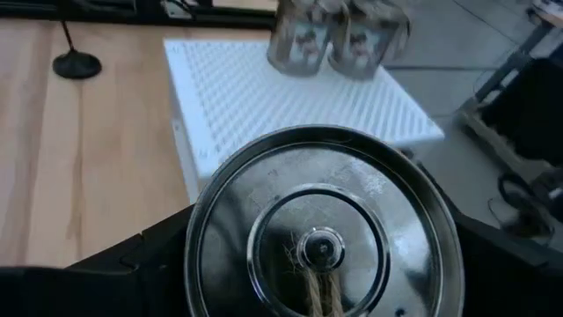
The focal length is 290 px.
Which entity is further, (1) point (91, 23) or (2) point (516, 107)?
(2) point (516, 107)

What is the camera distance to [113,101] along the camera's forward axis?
0.464 metres

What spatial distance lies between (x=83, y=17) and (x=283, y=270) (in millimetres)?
715

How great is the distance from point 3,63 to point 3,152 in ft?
0.646

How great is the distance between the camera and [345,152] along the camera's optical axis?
0.097 metres

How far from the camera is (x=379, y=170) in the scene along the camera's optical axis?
3.77 inches

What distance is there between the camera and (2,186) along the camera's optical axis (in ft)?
1.107

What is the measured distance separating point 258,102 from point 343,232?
0.266 m

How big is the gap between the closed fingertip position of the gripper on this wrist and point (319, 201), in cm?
1.9

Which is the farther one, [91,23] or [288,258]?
[91,23]

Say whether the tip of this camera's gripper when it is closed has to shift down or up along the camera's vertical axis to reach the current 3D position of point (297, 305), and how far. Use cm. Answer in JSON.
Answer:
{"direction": "down", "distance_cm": 2.2}

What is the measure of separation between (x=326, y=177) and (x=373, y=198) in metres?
0.016

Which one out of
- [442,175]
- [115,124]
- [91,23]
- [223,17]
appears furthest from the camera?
[442,175]

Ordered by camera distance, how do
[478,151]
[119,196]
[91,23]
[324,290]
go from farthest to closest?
[478,151]
[91,23]
[119,196]
[324,290]

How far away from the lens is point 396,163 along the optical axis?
9.3 centimetres

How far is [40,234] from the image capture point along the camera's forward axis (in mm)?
315

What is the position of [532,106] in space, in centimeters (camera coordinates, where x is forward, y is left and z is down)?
(192.8, -169.3, -36.2)

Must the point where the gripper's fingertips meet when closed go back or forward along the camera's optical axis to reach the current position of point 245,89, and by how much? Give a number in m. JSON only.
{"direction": "forward", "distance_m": 0.234}

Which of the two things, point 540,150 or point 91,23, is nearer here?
point 91,23

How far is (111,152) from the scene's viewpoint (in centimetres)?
40.3

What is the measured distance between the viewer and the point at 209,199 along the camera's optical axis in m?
0.088

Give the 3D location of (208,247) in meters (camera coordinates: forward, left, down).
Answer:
(0.085, 0.023, 0.026)

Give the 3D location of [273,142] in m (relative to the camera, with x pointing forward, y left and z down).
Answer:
(0.095, 0.004, -0.006)

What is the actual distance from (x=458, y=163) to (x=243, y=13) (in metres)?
1.851

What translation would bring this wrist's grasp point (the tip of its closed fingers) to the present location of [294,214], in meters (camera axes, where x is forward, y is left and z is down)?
(-0.021, 0.007, -0.002)

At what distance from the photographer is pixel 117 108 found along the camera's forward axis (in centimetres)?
45.7

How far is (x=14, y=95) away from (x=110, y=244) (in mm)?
298
